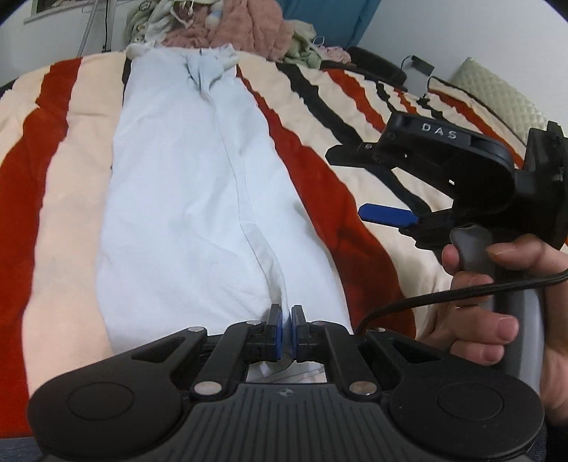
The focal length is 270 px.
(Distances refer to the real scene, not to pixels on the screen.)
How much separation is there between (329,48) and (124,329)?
1.907 metres

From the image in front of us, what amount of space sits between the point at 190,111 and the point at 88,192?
8.23 inches

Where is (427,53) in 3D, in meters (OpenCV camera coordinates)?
(0.952, -1.302, 1.218)

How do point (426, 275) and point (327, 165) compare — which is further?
point (327, 165)

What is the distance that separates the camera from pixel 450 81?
109.8 cm

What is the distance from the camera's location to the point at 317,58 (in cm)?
120.1

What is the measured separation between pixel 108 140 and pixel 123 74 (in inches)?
11.20

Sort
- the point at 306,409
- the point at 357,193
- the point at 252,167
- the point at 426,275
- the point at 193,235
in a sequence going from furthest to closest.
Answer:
the point at 357,193 > the point at 426,275 > the point at 252,167 > the point at 193,235 > the point at 306,409

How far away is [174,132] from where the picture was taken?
1.001ft

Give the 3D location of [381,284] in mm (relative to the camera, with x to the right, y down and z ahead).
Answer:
(110, 44, 288)

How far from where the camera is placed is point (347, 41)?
65.87 inches

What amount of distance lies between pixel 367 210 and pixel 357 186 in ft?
0.406

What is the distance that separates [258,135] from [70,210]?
25.1cm

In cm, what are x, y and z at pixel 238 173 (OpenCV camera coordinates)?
(-5.1, -7.8, 27.4)

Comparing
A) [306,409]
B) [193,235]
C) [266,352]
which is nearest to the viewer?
[306,409]

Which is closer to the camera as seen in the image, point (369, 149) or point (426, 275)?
point (369, 149)

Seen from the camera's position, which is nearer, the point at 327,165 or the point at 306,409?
the point at 306,409

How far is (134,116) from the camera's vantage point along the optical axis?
0.310m

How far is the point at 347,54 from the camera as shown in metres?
1.474

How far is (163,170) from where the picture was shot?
257mm

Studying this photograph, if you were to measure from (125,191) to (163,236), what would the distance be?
77 millimetres

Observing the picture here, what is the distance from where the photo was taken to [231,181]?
26.3cm

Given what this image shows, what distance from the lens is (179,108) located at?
344mm
